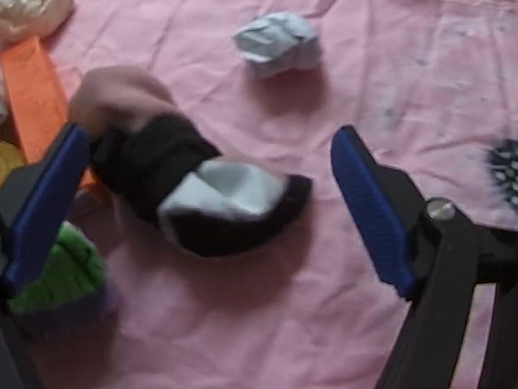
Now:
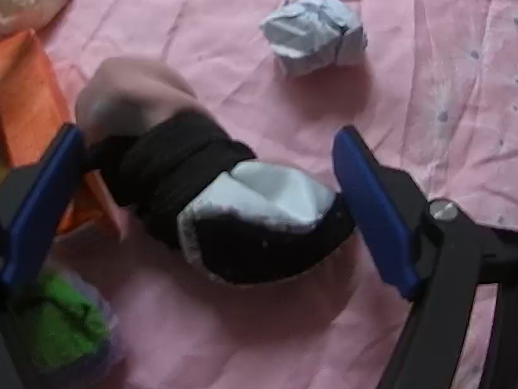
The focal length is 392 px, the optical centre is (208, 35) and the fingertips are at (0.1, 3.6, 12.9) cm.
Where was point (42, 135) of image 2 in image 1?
[47, 128]
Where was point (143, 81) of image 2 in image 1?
[128, 92]
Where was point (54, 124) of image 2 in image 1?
[57, 119]
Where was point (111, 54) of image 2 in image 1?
[105, 62]
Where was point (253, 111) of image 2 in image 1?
[226, 107]
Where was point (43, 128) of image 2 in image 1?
[48, 121]
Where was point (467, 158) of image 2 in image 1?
[409, 147]
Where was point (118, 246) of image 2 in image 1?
[112, 214]
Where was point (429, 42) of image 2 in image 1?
[379, 51]
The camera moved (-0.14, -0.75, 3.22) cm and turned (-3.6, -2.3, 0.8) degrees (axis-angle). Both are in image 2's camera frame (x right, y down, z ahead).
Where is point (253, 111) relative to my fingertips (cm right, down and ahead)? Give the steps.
Match in image 1: (226, 107)
Lens distortion: small
Corrected for the turn = (226, 107) rotated by (3.6, 2.3, -0.8) degrees = (242, 82)
Disparity in y = 82 - 111 = -29 px
Pixels from centre = 82 - 35 = 47 px
Depth = (focal length × move down - pixels from centre × move ahead) / disparity = (392 × (-0.75) - 47 × 3.22) / (-29) = (-294 - 151.34) / (-29) = -445.34 / (-29) = 15.4 cm
Right of the camera = (x - centre x) × depth / focal length = (253 - 208) × 15.4 / 392 = 1.8 cm
Down from the camera = (y - centre y) × depth / focal length = (111 - 35) × 15.4 / 392 = 3.0 cm
Offset = (right, down, depth) - fingertips = (1.8, 3.0, 15.4) - (0.1, 3.6, 12.9) = (1.7, -0.6, 2.5) cm
Between the fingers? no
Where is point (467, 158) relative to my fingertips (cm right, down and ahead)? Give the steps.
Match in image 1: (409, 147)
Lens distortion: too large to triangulate
Depth by eye ≈ 11.7 cm
Right of the camera ≈ 9.6 cm
Down from the camera ≈ 4.6 cm
Offset = (right, down, depth) - fingertips = (9.6, 4.6, 11.7) - (0.1, 3.6, 12.9) = (9.5, 1.0, -1.2) cm
Between the fingers? no
